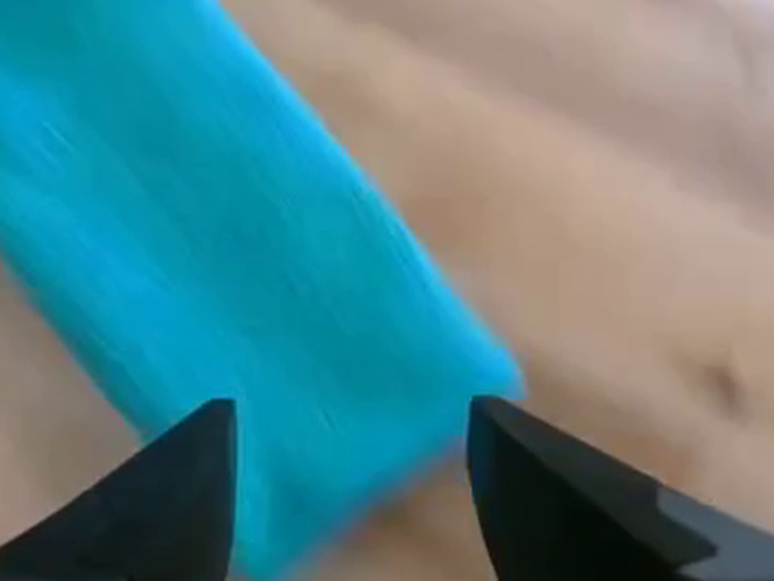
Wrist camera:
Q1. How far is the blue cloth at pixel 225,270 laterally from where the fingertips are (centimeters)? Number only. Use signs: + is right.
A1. -2.9

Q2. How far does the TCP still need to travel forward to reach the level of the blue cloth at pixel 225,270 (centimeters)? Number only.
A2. 7.7

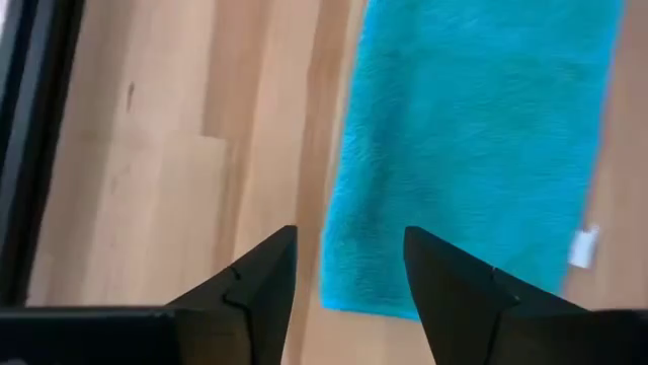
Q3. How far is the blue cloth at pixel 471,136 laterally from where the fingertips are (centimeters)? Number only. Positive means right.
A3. 7.3

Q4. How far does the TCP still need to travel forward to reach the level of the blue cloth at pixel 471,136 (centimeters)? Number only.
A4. 9.1

